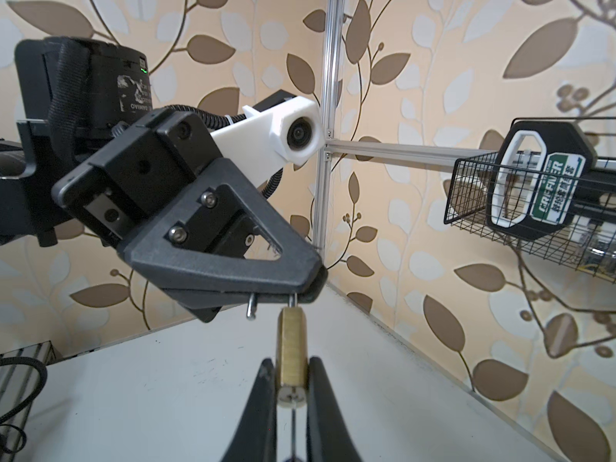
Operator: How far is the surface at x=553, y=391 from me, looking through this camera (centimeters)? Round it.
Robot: 45 cm
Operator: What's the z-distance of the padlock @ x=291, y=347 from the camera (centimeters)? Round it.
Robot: 9 cm
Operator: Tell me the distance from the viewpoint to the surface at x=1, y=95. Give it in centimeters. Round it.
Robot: 41 cm
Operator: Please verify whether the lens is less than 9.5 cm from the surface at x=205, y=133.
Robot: no
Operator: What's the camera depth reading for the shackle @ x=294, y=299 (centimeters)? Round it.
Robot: 10 cm
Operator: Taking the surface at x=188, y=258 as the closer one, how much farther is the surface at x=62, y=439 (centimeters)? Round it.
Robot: 28 cm
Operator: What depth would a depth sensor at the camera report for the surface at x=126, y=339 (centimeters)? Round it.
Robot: 63 cm
